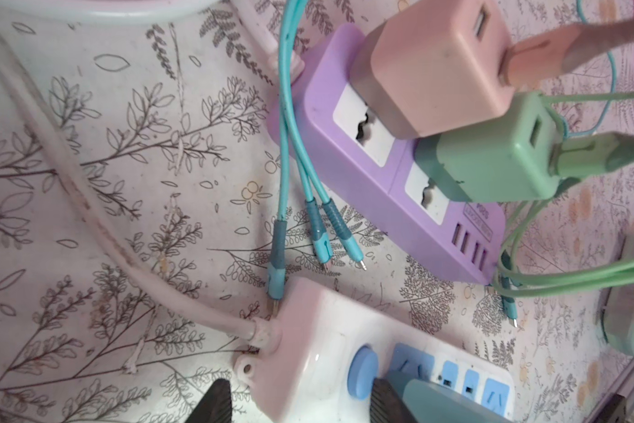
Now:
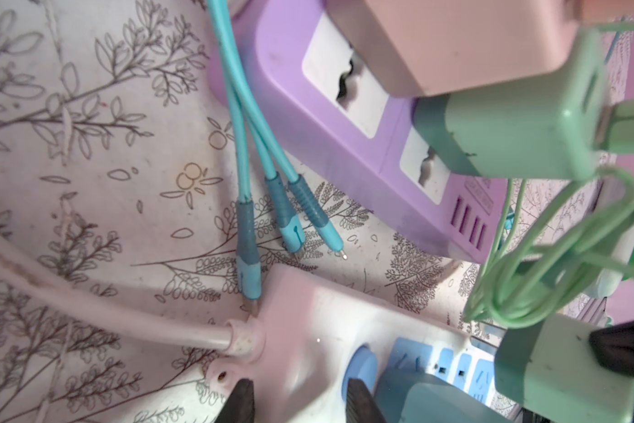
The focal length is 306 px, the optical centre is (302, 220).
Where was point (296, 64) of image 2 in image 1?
[329, 114]
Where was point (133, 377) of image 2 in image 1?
[199, 336]
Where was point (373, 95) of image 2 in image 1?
[383, 137]
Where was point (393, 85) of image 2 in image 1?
[397, 130]
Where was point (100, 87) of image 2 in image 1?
[202, 128]
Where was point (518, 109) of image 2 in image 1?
[485, 144]
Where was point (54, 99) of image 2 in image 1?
[175, 134]
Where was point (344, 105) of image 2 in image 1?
[362, 142]
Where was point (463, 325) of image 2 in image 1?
[479, 353]
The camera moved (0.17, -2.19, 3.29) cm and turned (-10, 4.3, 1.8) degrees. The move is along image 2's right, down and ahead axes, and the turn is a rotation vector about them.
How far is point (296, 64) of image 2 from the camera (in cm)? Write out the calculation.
Match in image 1: (329, 114)
Lens distortion: small, but non-square pixels can throw off triangulation
Depth by eye ≈ 8.0 cm
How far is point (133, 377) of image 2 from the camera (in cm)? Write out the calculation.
Match in image 1: (199, 336)
Lens distortion: small, but non-square pixels can throw off triangulation
Depth by eye ≈ 9.5 cm
